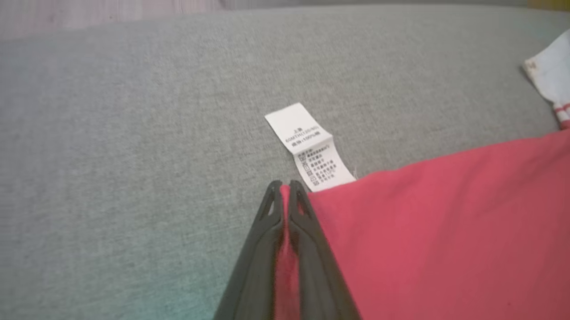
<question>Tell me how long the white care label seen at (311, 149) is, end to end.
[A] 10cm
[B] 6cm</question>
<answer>B</answer>
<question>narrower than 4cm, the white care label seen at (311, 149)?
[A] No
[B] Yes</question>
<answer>B</answer>
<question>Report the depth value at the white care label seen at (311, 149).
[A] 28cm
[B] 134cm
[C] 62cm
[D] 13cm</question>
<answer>D</answer>
